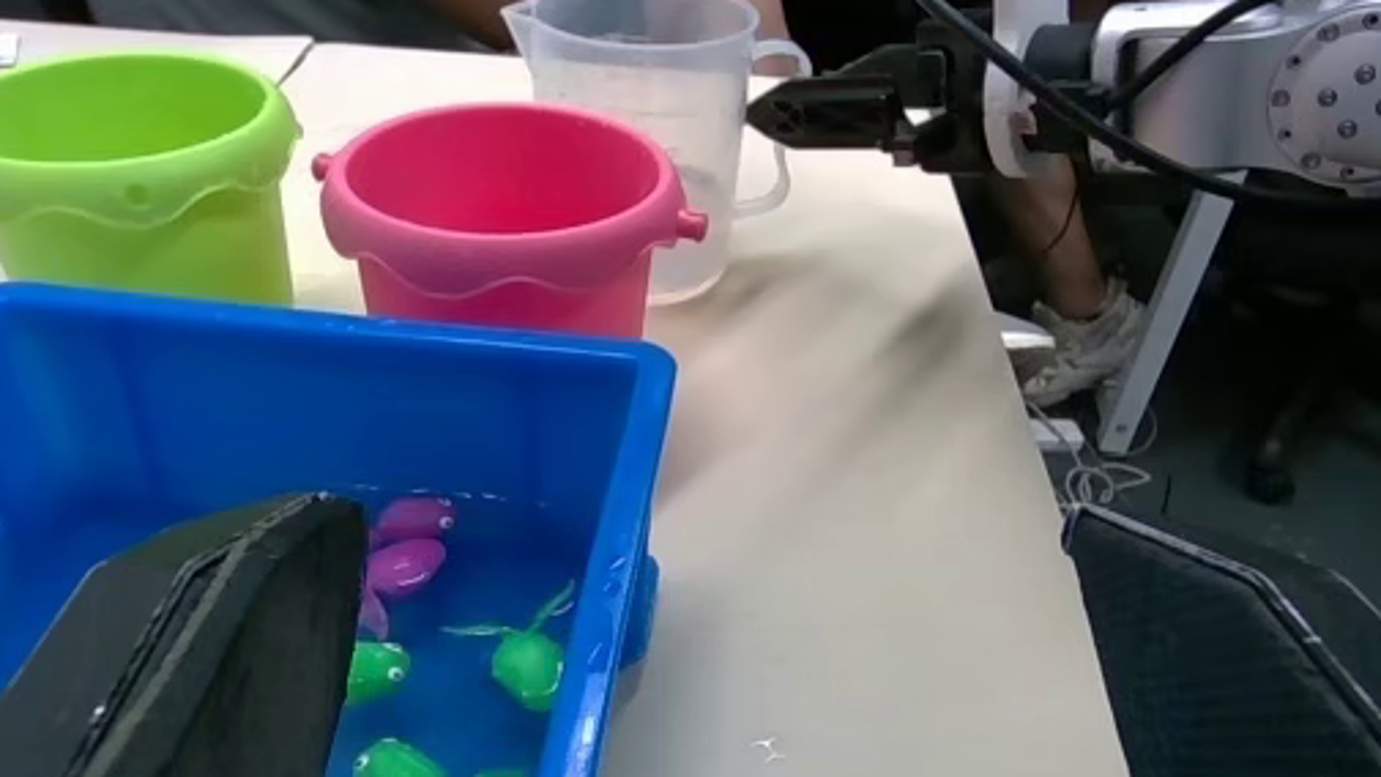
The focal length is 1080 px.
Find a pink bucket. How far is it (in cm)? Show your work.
Position in the image: (444, 242)
Opposite edges: (324, 199), (702, 230)
Span in pixels = √((702 − 324)² + (230 − 199)²) = 379 px
True span ≈ 11.5 cm
Distance from the camera = focal length × true span / span in pixels = 1080 × 11.5 / 379 = 32.8 cm
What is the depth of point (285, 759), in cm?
7.5
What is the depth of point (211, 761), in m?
0.062
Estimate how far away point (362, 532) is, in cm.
9.2
